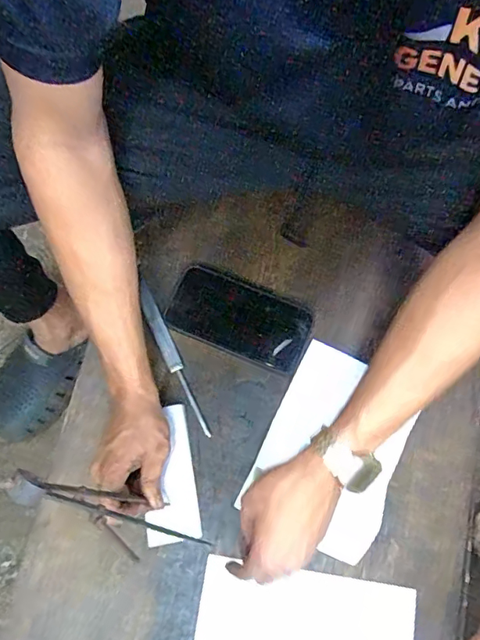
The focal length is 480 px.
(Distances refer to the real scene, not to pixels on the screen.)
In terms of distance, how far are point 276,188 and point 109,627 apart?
19.38 inches

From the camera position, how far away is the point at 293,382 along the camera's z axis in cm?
54.1

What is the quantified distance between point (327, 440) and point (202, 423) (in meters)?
0.19

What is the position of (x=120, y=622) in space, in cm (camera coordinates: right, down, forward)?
(-12.1, 30.7, 48.9)

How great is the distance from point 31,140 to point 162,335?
25.2 centimetres

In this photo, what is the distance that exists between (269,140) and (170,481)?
1.246 feet

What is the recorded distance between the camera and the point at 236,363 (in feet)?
1.81

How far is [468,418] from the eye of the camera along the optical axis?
53.3cm

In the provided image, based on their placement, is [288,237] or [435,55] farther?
[288,237]

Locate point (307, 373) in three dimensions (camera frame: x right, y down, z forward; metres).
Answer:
(0.076, 0.060, 0.539)

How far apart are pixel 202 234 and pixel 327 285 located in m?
0.15

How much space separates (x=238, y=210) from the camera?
0.54 metres

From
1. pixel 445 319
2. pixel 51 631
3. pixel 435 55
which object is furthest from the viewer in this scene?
pixel 51 631

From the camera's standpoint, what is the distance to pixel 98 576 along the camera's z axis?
1.632ft

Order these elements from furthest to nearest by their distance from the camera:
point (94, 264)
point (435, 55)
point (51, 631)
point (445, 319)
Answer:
point (51, 631), point (94, 264), point (445, 319), point (435, 55)

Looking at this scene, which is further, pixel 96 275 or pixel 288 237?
pixel 288 237

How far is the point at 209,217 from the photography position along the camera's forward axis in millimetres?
538

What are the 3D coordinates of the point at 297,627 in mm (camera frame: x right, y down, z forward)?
(59, 318, 498)

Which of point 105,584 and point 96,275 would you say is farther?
point 105,584

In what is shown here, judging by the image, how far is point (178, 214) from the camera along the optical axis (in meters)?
0.53

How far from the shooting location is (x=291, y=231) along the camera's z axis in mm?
552

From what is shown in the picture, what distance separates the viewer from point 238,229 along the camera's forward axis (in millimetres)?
549

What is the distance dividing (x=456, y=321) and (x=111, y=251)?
0.916 feet
